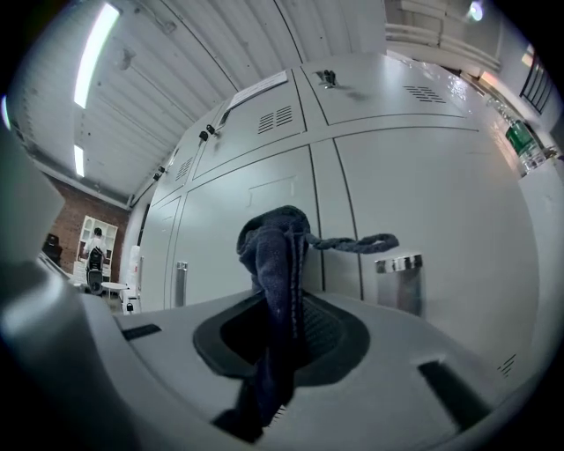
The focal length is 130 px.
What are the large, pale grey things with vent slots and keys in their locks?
They are metal lockers or cabinets.
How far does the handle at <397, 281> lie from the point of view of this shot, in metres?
0.083
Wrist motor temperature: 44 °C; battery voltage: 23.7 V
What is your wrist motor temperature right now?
My wrist motor temperature is 44 °C.
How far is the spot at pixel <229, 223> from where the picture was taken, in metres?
0.170
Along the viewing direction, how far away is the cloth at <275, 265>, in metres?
0.089
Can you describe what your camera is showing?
A wide-angle view shows a dark blue fabric item held up by the gripper in front of pale metal lockers, with bottles on top of them at the right and a person in the background at the left.
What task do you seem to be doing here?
I seem to be handling a dark blue piece of fabric in front of some lockers.
